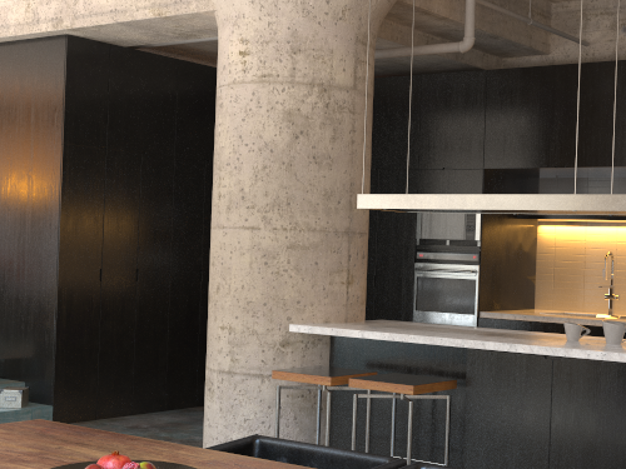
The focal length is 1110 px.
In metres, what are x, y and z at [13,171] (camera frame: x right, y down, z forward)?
(-2.38, -0.50, 9.15)

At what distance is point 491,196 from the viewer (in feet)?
21.0

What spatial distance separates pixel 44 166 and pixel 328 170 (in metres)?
2.73

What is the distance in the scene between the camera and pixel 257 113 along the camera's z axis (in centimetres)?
728

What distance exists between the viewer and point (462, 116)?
375 inches

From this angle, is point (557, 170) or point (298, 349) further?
point (557, 170)

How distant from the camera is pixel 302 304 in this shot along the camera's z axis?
7.22 metres

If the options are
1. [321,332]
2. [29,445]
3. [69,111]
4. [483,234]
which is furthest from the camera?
[483,234]

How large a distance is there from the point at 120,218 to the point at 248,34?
2.50 meters

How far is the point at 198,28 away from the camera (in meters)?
8.27

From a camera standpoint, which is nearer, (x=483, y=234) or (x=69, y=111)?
(x=69, y=111)

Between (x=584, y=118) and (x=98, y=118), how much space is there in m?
3.88

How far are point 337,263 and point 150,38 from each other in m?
2.65

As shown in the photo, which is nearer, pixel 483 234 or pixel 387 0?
pixel 387 0

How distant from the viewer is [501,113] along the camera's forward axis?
366 inches

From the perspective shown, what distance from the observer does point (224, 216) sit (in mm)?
7426

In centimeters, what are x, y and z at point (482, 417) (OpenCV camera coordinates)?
(95, 102, 615)

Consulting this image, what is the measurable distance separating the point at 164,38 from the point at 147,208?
4.89 ft

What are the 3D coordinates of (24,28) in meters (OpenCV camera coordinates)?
(-2.22, -1.60, 8.90)

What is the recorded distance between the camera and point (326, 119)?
7.27 m

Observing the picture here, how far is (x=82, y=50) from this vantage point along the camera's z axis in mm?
8897

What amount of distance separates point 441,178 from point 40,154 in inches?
131

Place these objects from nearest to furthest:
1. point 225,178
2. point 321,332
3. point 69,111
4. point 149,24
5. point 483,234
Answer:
point 321,332
point 225,178
point 149,24
point 69,111
point 483,234
